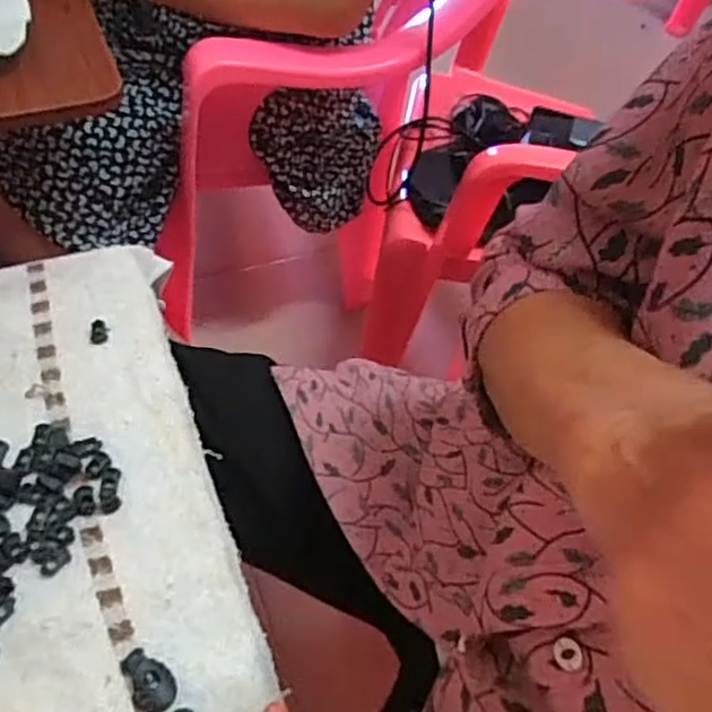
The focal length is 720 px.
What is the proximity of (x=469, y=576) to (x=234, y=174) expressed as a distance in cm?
55.6

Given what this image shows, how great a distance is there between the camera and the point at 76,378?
1.429ft

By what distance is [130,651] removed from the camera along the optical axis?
0.358 metres

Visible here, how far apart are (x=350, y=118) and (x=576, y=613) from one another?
683mm

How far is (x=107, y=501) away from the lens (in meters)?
0.394

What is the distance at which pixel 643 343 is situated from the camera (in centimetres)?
29.5

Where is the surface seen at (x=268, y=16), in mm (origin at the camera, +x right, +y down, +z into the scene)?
(-86, -333, 665)

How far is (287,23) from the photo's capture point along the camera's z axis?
0.672 metres

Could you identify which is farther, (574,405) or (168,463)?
(168,463)

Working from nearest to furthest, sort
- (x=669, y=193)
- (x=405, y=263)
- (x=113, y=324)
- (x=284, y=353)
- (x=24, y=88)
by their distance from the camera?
(x=669, y=193)
(x=113, y=324)
(x=24, y=88)
(x=405, y=263)
(x=284, y=353)

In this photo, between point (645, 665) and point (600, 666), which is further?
point (600, 666)

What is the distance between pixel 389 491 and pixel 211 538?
14.6 cm

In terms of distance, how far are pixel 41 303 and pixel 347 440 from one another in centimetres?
23.0

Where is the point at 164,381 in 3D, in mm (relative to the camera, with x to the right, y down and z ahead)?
(-119, 15, 444)

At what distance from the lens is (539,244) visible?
1.117ft

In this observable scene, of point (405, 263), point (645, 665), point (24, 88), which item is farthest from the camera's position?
point (405, 263)

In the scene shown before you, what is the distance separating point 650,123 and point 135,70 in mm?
611

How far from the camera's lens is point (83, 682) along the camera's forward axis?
35.0 centimetres

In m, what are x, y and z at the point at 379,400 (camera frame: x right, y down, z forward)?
(0.016, 0.031, 0.547)

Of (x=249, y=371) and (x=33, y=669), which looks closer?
(x=33, y=669)

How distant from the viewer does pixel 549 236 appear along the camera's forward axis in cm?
33.6

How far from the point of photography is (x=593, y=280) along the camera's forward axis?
0.329 meters

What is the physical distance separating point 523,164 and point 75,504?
0.466 m
